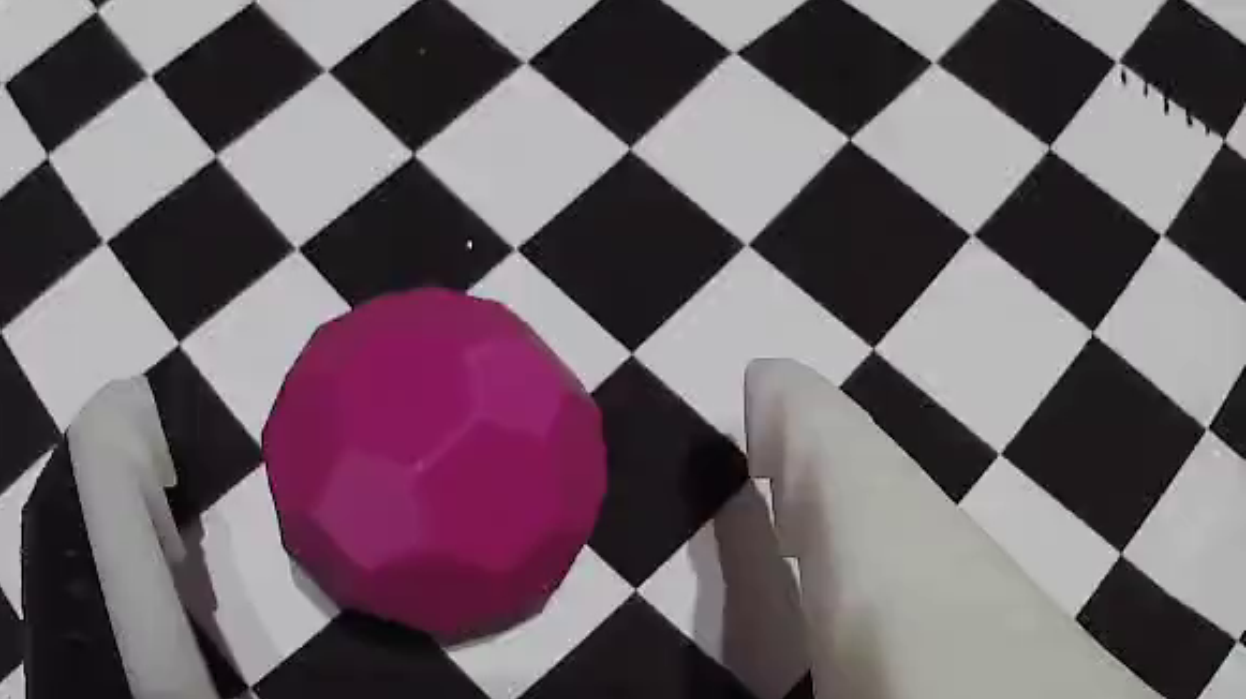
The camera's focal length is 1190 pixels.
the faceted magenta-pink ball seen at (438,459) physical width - 3.2 centimeters
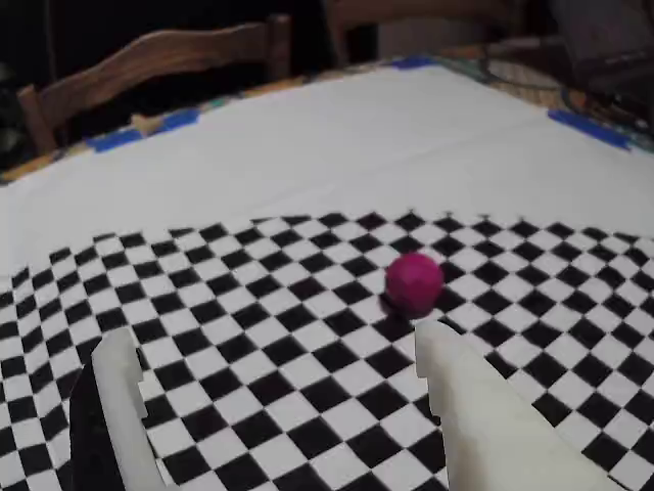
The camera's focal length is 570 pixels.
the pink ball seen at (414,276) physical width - 3.2 centimeters
